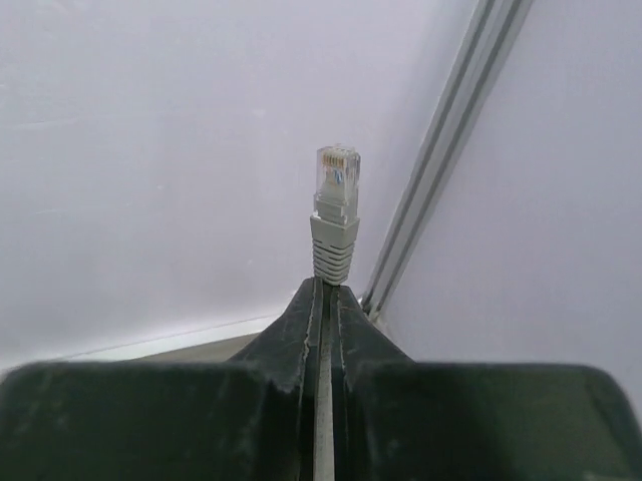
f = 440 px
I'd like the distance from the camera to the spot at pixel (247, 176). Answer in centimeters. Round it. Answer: around 43 centimeters
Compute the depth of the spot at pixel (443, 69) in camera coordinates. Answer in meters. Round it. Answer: around 0.42 meters
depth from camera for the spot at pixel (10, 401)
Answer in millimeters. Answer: around 33 millimeters
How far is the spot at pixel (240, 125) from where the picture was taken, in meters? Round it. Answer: around 0.39 meters
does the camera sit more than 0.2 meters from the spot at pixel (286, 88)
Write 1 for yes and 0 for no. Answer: 1
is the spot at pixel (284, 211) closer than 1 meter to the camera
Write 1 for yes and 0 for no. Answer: 1
